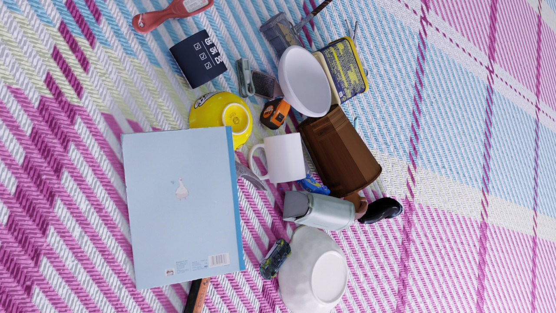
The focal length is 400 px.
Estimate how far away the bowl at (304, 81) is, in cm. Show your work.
Edge pixels: (292, 45), (315, 117)
Physical span: about 15.1 cm
Apparent span = sqrt((315 - 292)^2 + (117 - 45)^2) = 76 px
Depth = focal length * physical span / apparent span = 400 * 15.1 / 76 = 79.5 cm
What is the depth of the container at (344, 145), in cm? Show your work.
Edge pixels: (311, 117), (356, 192)
Physical span: about 18.9 cm
Apparent span = sqrt((356 - 311)^2 + (192 - 117)^2) = 87 px
Depth = focal length * physical span / apparent span = 400 * 18.9 / 87 = 86.9 cm
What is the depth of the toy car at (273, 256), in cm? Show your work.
Edge pixels: (287, 242), (262, 278)
Physical span: about 8.7 cm
Apparent span = sqrt((287 - 262)^2 + (278 - 242)^2) = 44 px
Depth = focal length * physical span / apparent span = 400 * 8.7 / 44 = 79.1 cm
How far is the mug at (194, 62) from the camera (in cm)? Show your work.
Edge pixels: (186, 37), (211, 80)
Physical span: about 8.7 cm
Apparent span = sqrt((211 - 186)^2 + (80 - 37)^2) = 50 px
Depth = focal length * physical span / apparent span = 400 * 8.7 / 50 = 69.6 cm
